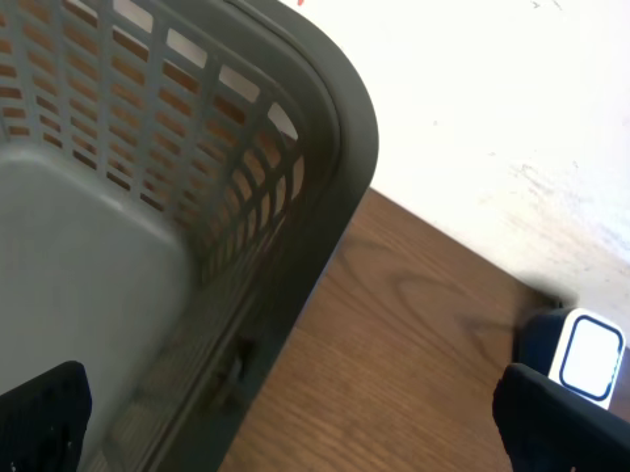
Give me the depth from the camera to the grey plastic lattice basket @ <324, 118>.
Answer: 8.3 inches
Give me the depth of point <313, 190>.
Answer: 7.8 inches
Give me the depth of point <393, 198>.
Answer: 23.1 inches
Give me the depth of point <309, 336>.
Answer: 18.2 inches
